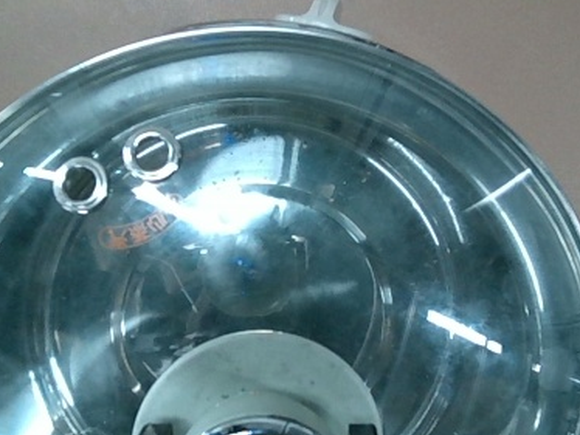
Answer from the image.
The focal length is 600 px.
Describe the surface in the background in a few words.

a plain brown surface

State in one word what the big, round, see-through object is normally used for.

covering

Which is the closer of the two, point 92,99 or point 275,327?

Point 92,99

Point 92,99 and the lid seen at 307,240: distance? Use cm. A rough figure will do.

About 9 cm

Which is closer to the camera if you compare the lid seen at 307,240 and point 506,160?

Point 506,160

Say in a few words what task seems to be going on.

handling a glass pot lid

